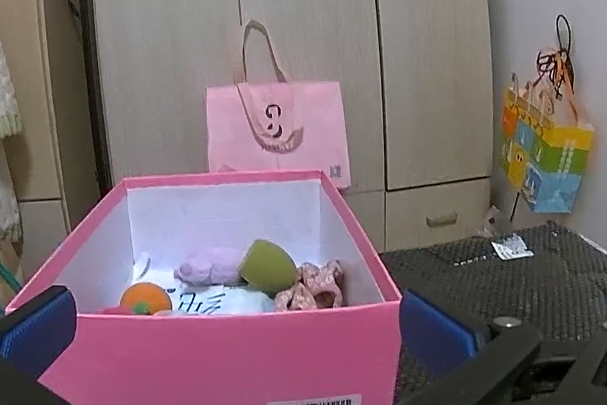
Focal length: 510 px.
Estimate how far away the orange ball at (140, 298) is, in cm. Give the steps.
Physical size ≈ 3.9 cm
Edges: (120, 298), (169, 298)
Size in pixels = 169 − 120 = 49 px
Distance from the camera = focal length × physical size / size in pixels = 510 × 3.9 / 49 = 40.6 cm
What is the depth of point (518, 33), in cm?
114.2
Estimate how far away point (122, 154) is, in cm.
123.2
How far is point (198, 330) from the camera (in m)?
0.23
